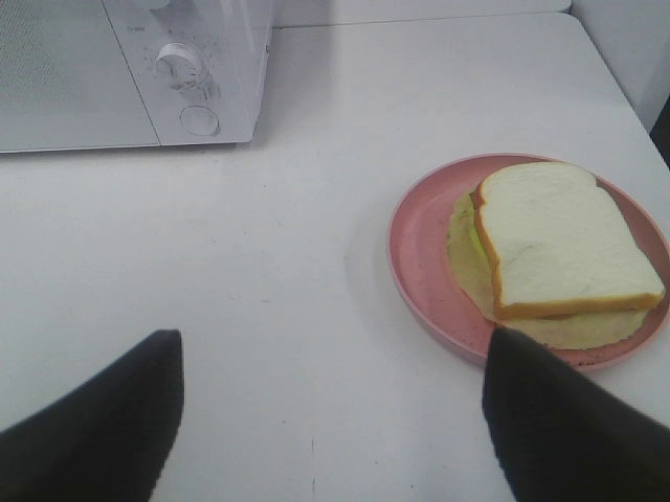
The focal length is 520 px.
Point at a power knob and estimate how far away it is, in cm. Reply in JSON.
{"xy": [180, 65], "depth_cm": 43.5}
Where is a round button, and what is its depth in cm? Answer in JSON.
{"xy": [199, 120], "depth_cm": 49.9}
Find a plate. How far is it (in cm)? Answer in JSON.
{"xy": [431, 293], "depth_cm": 40.8}
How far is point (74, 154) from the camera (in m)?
0.55
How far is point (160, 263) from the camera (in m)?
0.45
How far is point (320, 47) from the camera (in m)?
0.66
